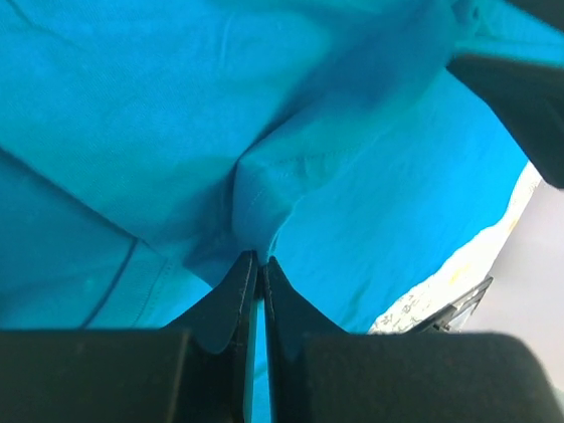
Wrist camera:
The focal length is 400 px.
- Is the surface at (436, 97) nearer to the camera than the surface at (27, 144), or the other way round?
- The surface at (27, 144).
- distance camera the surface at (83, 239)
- 129mm.
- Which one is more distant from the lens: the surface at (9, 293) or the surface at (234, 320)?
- The surface at (9, 293).
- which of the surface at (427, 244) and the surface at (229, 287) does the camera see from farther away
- The surface at (427, 244).
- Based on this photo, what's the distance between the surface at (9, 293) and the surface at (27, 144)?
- 51mm.
